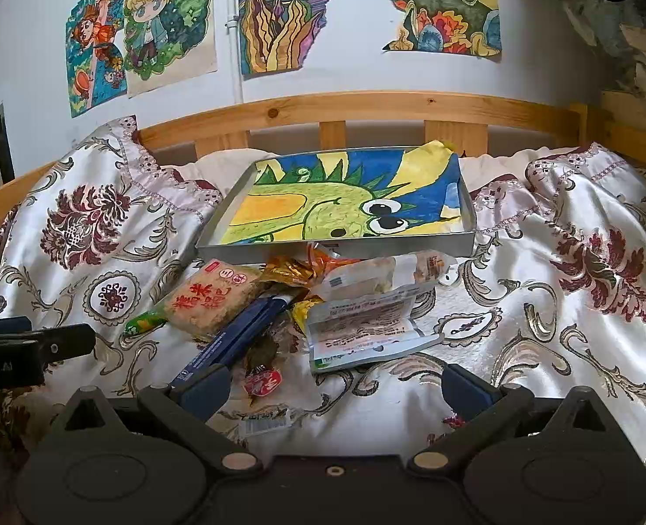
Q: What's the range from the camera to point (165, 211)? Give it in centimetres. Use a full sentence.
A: Measured from the camera, point (165, 211) is 49.0 centimetres away.
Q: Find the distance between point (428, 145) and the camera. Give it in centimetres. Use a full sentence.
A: The estimated depth of point (428, 145) from the camera is 50.8 centimetres.
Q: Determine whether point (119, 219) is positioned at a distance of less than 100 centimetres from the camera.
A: Yes
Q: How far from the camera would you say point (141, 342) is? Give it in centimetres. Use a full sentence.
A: The range from the camera to point (141, 342) is 28.6 centimetres.
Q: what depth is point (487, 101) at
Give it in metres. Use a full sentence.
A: From the viewpoint of this photo, point (487, 101) is 0.483 metres away.
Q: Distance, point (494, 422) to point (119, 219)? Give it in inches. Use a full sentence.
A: Measured in 3D, the distance from point (494, 422) to point (119, 219) is 22.0 inches.
